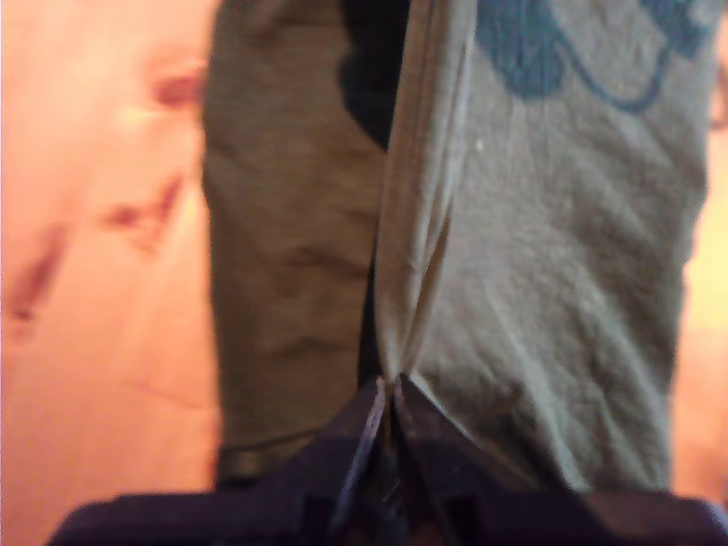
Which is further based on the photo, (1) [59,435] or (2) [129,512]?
(1) [59,435]

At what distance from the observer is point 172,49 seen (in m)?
0.27

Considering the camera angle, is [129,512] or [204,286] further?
[204,286]

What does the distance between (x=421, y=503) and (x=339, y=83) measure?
218 mm

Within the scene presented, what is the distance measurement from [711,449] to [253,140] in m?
0.26

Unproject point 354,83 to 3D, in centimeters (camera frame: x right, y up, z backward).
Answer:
(-1.1, 10.0, -25.7)

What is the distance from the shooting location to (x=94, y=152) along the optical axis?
26.4cm

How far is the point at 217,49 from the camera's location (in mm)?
265

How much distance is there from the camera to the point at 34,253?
0.854 ft

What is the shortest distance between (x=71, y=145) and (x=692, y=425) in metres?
0.33

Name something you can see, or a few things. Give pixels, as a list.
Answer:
- underwear [546,286]

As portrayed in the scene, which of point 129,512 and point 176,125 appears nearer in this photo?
point 129,512

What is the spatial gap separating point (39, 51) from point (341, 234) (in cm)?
19.1

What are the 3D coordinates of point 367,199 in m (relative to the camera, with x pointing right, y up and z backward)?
(-0.004, 0.041, -0.250)

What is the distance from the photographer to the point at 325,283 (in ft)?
0.81

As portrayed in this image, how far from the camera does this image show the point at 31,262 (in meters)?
0.26

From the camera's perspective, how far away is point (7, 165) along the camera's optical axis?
267 mm

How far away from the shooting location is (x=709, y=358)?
230 millimetres
